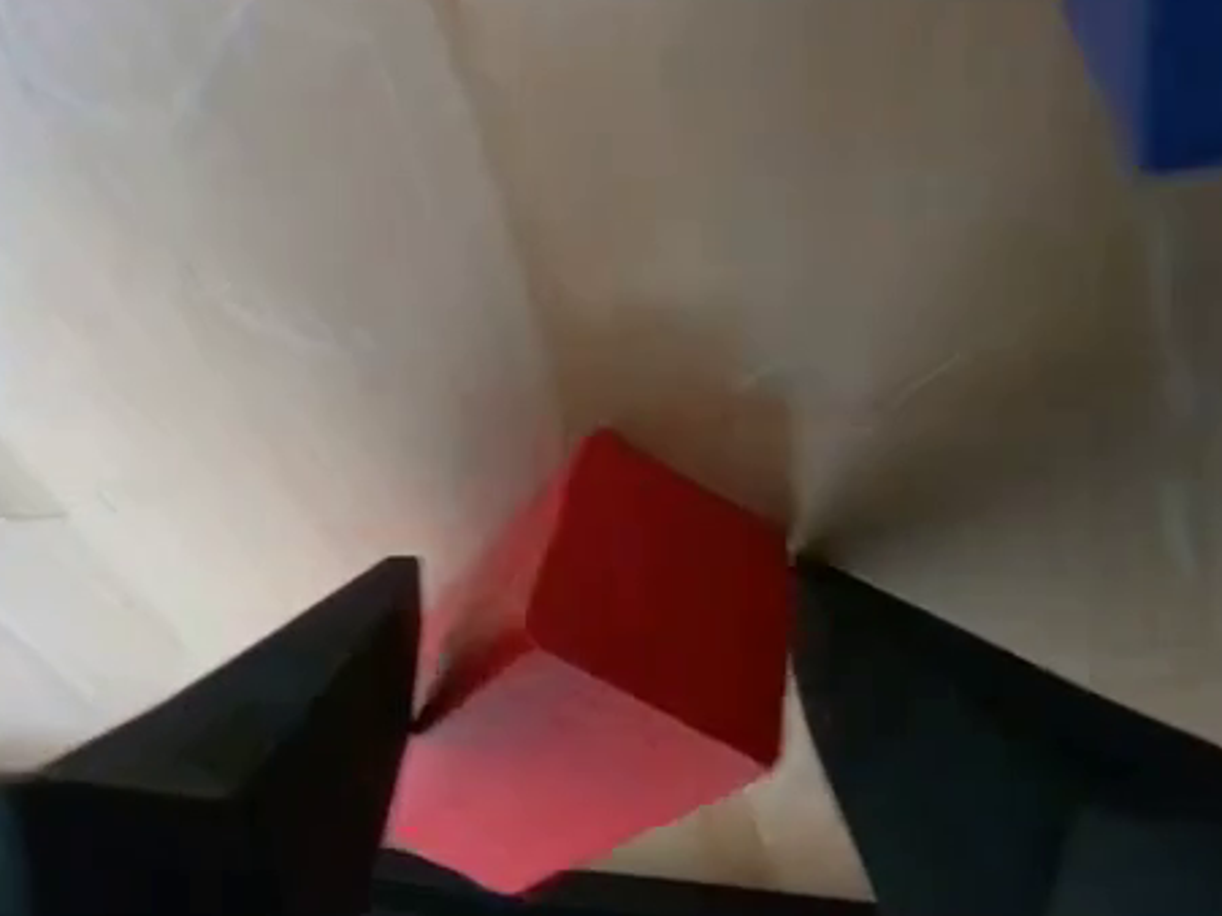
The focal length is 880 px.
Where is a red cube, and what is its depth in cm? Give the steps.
Location: (613, 670)
Opposite edges: (491, 632), (748, 783)
Size in pixels = sqrt((748 - 491)**2 + (783 - 632)**2) = 298 px
Actual size ~ 3.0 cm
Distance = focal length * actual size / size in pixels = 880 * 3.0 / 298 = 8.9 cm
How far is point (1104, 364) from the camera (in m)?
0.075
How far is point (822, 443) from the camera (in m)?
0.089
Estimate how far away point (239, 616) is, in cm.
14.4
